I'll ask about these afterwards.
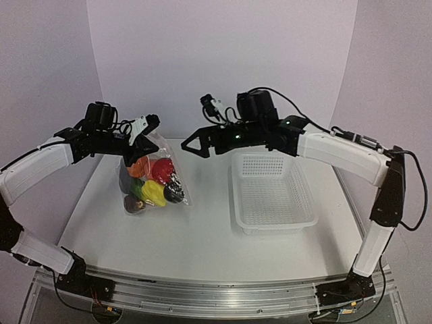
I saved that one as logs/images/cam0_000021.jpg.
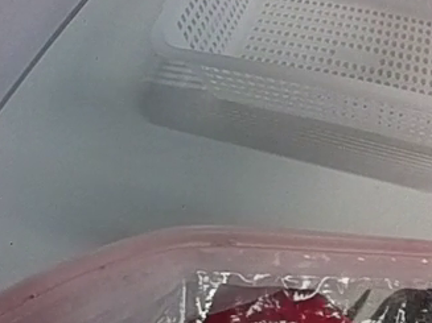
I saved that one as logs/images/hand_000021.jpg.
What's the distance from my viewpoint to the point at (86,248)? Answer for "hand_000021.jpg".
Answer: approx. 410 millimetres
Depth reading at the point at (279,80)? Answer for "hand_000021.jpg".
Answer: approx. 355 millimetres
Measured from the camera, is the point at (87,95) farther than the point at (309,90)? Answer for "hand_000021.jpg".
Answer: yep
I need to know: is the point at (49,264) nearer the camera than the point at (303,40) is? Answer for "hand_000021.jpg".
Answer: yep
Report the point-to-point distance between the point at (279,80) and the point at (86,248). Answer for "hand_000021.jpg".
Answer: approx. 235 millimetres
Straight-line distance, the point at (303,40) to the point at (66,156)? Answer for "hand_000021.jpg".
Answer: approx. 297 millimetres
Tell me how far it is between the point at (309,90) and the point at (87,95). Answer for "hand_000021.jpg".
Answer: approx. 280 millimetres
